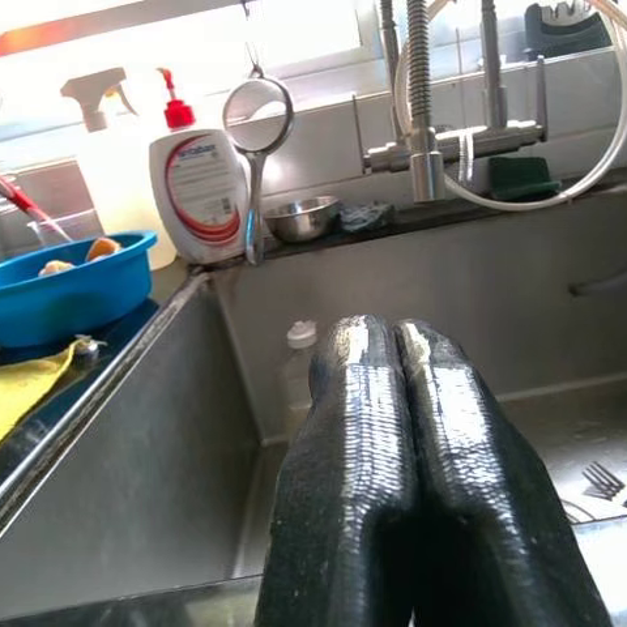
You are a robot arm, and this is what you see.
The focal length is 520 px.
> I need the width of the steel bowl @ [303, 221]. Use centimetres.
My estimate is 7.4 centimetres.
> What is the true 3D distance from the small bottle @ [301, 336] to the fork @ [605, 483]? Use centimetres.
Estimated: 31.6 centimetres.
